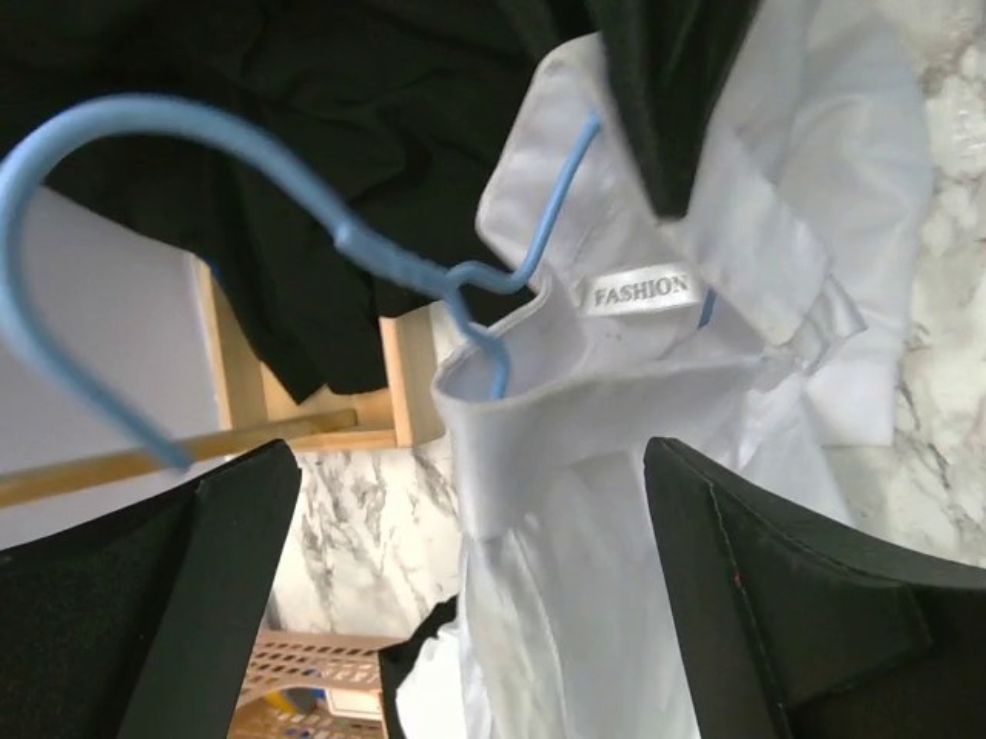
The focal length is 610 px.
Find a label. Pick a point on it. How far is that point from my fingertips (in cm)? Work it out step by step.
Where the fingertips would meet: pixel (469, 452), depth: about 14.9 cm
Label: pixel (655, 288), depth: about 18.4 cm
Forward = object depth - fingertip depth = 18.4 - 14.9 = 3.5 cm
Right of the fingertips: about 5.5 cm
Down from the fingertips: about -4.6 cm
Total distance = sqrt(forward^2 + right^2 + down^2) = sqrt(3.5^2 + 5.5^2 + (-4.6)^2) = 8.0 cm
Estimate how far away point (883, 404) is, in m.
0.386
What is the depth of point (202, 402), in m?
0.687
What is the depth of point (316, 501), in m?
0.633
